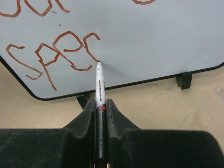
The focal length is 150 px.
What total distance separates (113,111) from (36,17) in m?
0.127

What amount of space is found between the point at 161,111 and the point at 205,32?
0.128m

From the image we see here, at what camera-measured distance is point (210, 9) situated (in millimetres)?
164

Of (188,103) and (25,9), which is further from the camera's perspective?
(188,103)

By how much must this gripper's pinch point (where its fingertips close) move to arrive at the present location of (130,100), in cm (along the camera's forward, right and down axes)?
(10.9, 4.1, 1.1)

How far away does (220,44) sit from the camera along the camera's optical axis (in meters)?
0.197

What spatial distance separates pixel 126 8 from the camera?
155 mm

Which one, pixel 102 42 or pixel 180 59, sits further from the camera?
pixel 180 59

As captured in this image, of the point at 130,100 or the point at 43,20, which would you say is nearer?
the point at 43,20

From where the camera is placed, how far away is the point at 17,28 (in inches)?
6.25

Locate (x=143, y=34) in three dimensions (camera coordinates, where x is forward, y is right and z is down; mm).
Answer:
(178, 36, -57)

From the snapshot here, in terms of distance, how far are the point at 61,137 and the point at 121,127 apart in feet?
0.159

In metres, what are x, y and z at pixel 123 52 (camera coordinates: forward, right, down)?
(0.193, 0.014, -0.040)

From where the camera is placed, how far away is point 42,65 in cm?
19.6

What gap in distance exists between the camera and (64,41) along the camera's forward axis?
0.175 metres

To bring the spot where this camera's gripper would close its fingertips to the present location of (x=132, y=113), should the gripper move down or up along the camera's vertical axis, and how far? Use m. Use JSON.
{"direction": "down", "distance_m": 0.030}

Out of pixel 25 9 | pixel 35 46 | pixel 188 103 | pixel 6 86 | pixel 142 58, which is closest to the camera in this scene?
pixel 25 9

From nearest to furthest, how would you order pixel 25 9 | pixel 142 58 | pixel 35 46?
1. pixel 25 9
2. pixel 35 46
3. pixel 142 58

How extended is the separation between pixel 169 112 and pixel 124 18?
165 mm

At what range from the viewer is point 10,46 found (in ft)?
0.567

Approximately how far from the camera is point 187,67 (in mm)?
220

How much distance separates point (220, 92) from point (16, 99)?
1.155 ft

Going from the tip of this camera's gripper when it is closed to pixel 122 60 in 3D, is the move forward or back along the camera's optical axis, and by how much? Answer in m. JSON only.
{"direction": "forward", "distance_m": 0.053}

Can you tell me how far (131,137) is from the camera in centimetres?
3.7

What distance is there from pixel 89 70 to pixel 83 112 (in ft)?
0.371

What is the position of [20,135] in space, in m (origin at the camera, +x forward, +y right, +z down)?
(0.032, -0.021, 0.012)

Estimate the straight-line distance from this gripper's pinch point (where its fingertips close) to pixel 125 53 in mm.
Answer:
78
